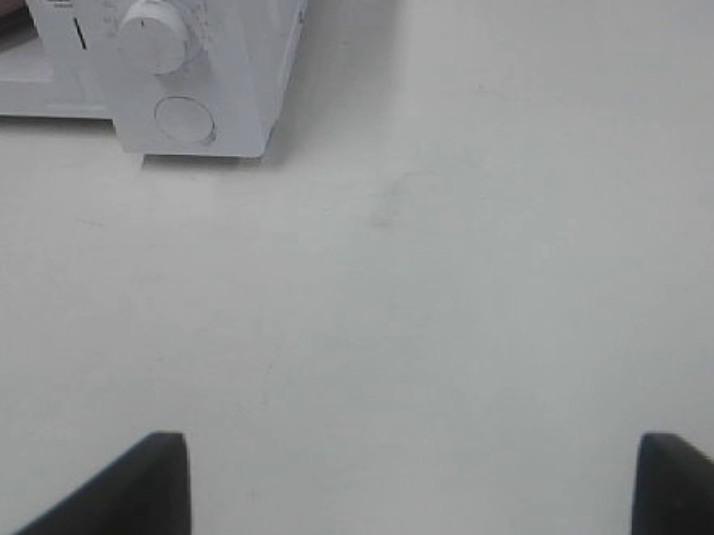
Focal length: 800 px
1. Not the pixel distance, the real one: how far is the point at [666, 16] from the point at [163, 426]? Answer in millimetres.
515 millimetres
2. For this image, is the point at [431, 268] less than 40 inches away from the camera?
Yes
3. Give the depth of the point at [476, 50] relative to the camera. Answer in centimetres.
63.2 centimetres
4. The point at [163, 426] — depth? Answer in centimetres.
40.9 centimetres
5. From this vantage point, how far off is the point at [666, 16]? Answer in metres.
0.654 metres
